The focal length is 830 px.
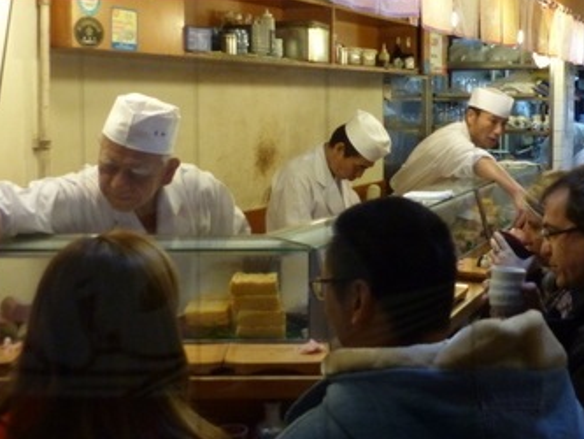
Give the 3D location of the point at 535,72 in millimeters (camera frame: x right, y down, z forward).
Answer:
(1942, -1164, 6448)

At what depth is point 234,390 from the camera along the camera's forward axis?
1890 mm

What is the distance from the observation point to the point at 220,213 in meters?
2.61

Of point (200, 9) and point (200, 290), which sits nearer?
point (200, 290)

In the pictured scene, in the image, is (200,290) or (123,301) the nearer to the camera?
(123,301)

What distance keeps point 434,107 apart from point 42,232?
121 inches

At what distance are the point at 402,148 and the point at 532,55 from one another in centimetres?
240

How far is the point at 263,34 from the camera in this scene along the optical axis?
3.63 meters

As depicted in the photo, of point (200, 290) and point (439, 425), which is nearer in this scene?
point (439, 425)

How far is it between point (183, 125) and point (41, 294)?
2464 mm

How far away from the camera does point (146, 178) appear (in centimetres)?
243

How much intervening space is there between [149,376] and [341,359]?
0.30m

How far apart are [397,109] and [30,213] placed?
110 inches

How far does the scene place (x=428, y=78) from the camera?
473 centimetres

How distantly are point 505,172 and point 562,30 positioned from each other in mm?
3211

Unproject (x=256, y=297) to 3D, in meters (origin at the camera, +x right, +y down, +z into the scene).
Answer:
(-0.08, 0.19, 2.04)

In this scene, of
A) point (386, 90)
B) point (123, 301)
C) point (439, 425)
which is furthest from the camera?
point (386, 90)

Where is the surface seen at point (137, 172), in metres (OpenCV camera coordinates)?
(-0.44, -0.14, 2.42)

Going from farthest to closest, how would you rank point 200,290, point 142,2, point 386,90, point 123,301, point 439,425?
point 386,90 → point 142,2 → point 200,290 → point 123,301 → point 439,425

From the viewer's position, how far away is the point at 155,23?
3240 mm

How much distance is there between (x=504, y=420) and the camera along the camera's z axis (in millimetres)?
1047

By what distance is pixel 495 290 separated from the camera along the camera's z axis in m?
2.28

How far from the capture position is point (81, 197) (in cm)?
244
